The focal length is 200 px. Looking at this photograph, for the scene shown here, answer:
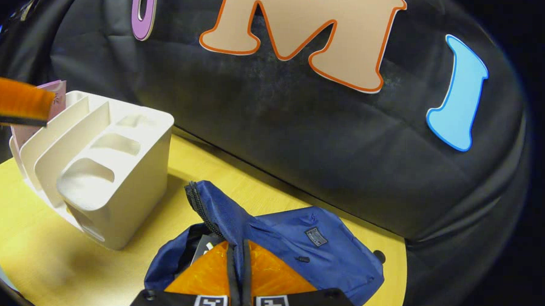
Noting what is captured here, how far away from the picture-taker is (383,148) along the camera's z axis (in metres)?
0.377

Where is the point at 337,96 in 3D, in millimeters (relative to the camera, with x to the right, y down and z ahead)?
(130, -123, 349)

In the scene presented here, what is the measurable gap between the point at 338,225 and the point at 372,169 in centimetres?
16.3

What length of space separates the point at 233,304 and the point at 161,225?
322mm

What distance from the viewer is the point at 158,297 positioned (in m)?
0.049

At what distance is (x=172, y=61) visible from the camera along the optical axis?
1.225ft

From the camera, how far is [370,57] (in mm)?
280

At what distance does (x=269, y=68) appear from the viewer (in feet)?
1.146

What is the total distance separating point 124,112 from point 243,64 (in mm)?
275

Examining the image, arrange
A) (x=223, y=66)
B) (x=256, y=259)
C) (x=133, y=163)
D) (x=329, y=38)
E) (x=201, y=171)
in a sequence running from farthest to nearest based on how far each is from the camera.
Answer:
(x=201, y=171)
(x=223, y=66)
(x=329, y=38)
(x=133, y=163)
(x=256, y=259)

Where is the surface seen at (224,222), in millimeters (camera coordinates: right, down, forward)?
(-36, 61, 138)

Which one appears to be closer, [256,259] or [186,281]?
[186,281]

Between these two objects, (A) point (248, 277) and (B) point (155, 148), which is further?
(B) point (155, 148)

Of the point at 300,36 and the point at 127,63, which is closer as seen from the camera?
the point at 300,36

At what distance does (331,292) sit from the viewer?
6.4cm

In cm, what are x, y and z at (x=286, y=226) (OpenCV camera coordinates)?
(3.2, 16.7, 36.5)

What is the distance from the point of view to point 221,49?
342mm

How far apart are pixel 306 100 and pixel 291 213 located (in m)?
0.271

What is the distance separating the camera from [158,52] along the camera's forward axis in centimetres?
35.8

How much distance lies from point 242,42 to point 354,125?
291mm

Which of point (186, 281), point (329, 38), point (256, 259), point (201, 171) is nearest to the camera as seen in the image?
point (186, 281)

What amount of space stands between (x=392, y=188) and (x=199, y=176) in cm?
50.0

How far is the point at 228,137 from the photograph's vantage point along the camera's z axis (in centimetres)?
49.3
